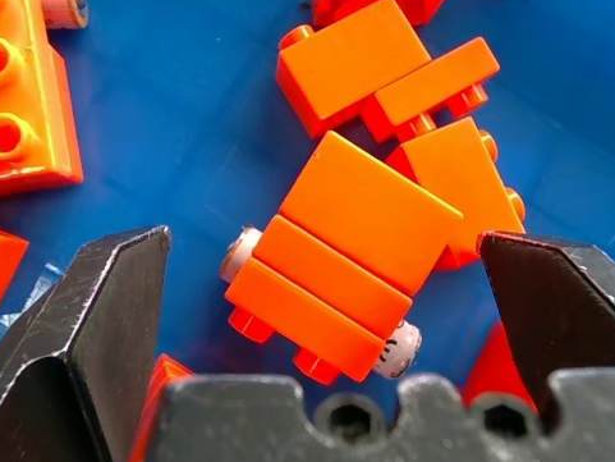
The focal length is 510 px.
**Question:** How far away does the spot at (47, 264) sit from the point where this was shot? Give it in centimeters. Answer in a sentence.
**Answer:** The depth is 11.8 cm.

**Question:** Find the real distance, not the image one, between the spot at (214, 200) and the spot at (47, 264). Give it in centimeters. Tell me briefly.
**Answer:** 4.3 cm or so.

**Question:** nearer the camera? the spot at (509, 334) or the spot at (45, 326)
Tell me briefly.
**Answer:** The spot at (45, 326).

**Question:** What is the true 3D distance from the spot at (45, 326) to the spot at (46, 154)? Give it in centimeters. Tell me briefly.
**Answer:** 5.5 cm

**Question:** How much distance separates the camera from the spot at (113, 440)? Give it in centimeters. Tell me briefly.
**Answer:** Somewhere near 6.8 cm.

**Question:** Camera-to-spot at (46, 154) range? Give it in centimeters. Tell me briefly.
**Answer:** Roughly 10.4 cm from the viewpoint.

